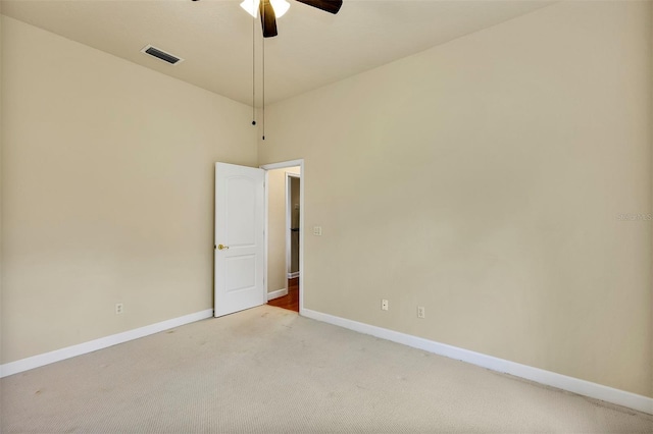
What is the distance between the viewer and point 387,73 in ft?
10.9

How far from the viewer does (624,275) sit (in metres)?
2.14

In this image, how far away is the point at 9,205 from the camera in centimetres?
253

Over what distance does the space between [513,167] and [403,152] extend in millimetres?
1044

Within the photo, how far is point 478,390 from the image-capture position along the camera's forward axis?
233 centimetres

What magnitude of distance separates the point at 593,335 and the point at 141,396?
11.3 ft

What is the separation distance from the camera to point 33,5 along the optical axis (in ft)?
7.86

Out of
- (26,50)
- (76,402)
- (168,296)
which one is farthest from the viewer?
(168,296)

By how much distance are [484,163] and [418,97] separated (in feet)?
3.21

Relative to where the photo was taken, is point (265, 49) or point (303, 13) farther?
point (265, 49)

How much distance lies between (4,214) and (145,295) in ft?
4.74

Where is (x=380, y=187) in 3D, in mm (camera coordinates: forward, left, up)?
(3367, -607, 330)

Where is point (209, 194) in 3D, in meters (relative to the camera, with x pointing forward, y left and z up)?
(4.05, 1.59, 0.31)

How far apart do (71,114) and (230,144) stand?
5.87 feet

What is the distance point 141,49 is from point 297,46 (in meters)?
1.59

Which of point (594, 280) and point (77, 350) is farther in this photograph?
point (77, 350)

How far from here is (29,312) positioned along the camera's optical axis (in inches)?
104

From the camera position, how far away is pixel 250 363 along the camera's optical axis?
2.76 meters

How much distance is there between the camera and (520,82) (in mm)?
2533

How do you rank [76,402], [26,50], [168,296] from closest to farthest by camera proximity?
[76,402], [26,50], [168,296]

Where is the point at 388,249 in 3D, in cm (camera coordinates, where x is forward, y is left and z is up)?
(331, -69, -36)

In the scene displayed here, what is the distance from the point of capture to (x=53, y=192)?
2.78m
